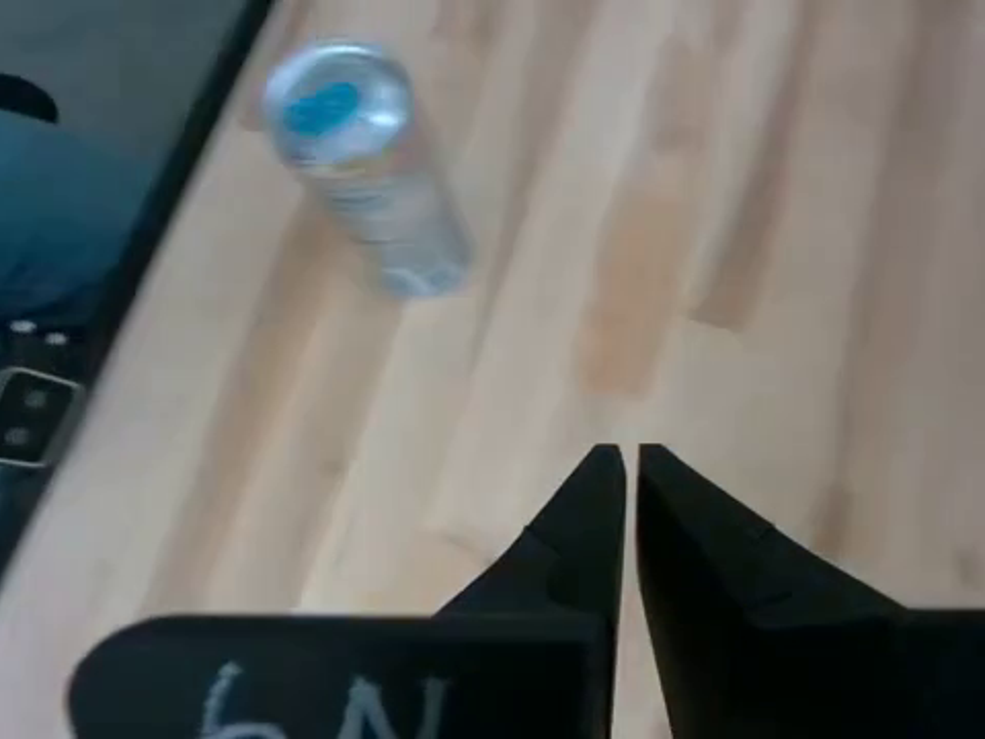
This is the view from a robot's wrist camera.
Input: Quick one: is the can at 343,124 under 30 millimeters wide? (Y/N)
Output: N
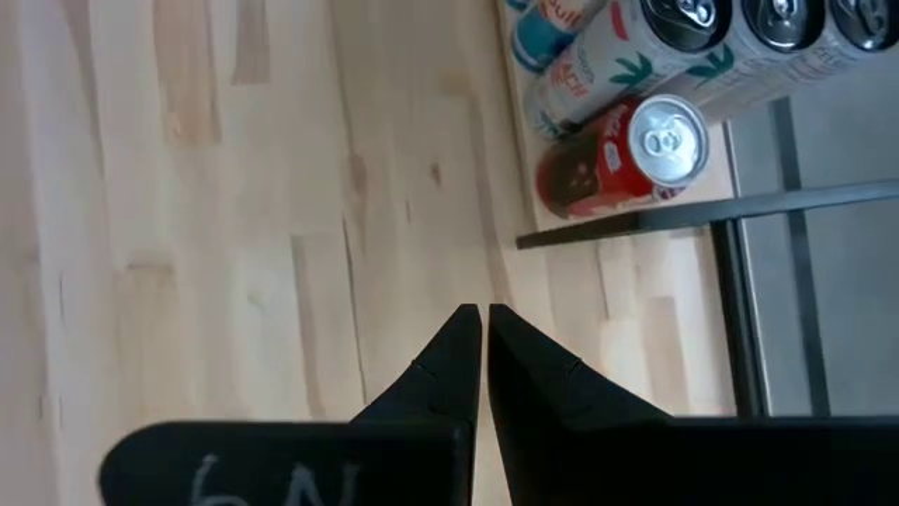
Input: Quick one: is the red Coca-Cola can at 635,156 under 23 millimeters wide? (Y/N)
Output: N
